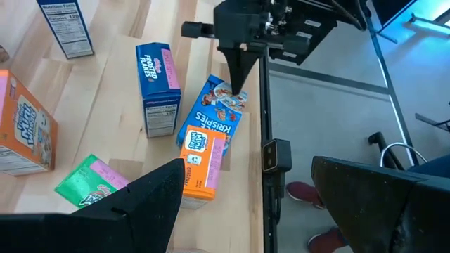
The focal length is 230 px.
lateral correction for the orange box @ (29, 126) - left
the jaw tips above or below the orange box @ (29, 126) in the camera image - below
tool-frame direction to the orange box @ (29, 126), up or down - down
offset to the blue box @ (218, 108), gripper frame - left by 2.6 cm, down by 4.0 cm and forward by 26.3 cm
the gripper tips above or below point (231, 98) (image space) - below
